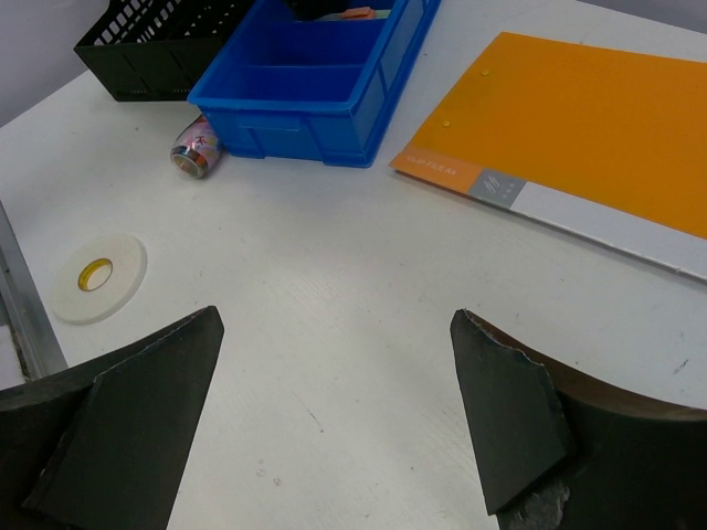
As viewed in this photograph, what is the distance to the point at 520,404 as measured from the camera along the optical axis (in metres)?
0.091

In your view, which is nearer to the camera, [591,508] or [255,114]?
[591,508]

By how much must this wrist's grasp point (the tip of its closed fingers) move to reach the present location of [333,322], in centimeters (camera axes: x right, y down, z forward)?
(-1.2, 2.8, 22.5)

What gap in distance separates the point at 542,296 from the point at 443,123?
0.211 meters

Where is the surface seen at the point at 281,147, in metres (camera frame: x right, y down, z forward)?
(-0.081, -0.138, 0.479)

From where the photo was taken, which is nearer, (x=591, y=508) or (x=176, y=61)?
(x=591, y=508)

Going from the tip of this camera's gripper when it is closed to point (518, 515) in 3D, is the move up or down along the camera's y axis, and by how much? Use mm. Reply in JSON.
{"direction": "down", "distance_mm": 36}

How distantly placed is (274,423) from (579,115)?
15.70 inches

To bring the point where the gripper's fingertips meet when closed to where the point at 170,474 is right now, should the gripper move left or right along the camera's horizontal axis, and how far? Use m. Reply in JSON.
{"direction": "left", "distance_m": 0.041}

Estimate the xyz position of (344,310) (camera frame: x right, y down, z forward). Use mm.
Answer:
(-8, 34, 378)

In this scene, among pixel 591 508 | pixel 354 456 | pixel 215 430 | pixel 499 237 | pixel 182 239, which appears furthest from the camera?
pixel 182 239

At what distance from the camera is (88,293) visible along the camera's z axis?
1.510 ft

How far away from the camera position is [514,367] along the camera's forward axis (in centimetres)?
9.4

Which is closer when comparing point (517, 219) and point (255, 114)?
point (517, 219)

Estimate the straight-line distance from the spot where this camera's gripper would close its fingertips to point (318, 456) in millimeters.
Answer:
210

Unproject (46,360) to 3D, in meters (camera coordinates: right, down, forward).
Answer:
(-0.317, 0.092, 0.441)

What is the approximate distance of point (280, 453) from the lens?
0.329 metres

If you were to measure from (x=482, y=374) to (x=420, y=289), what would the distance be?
254mm

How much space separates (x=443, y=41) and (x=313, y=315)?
39.0cm

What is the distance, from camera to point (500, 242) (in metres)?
0.374

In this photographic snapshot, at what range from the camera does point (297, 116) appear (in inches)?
16.42

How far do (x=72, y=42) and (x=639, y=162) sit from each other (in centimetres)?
86.7

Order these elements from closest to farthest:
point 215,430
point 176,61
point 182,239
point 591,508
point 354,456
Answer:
point 591,508, point 354,456, point 215,430, point 182,239, point 176,61

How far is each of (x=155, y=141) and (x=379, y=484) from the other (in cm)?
51.6

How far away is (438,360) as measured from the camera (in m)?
0.335

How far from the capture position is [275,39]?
1.809 feet

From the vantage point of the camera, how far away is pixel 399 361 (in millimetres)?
342
